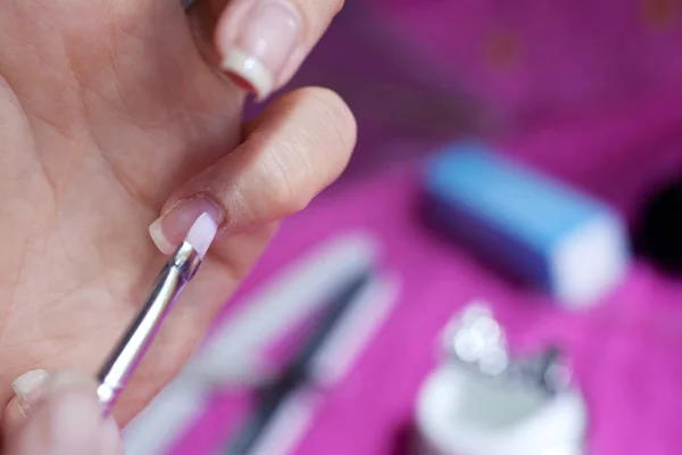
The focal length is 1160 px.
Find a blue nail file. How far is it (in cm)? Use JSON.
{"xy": [529, 223], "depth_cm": 38.2}
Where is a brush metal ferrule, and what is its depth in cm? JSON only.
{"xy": [147, 324], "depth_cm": 21.4}
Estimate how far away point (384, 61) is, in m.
0.47
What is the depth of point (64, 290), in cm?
26.1
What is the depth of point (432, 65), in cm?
48.1
